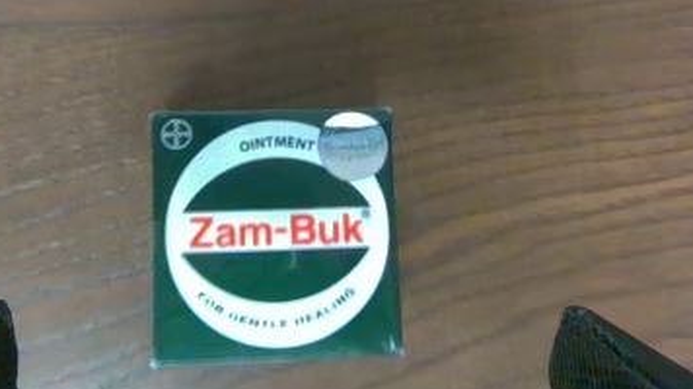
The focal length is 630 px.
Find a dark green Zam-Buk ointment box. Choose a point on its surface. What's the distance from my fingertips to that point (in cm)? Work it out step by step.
Where the fingertips would meet: pixel (280, 357), depth: about 9.5 cm
Dark green Zam-Buk ointment box: pixel (277, 284), depth: about 15.4 cm
Forward = object depth - fingertip depth = 15.4 - 9.5 = 5.9 cm
Right of the fingertips: about -0.1 cm
Down from the fingertips: about 0.4 cm
Distance = sqrt(forward^2 + right^2 + down^2) = sqrt(5.9^2 + (-0.1)^2 + 0.4^2) = 5.9 cm
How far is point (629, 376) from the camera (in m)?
0.071
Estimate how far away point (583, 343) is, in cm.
8.4
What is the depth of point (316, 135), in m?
0.159
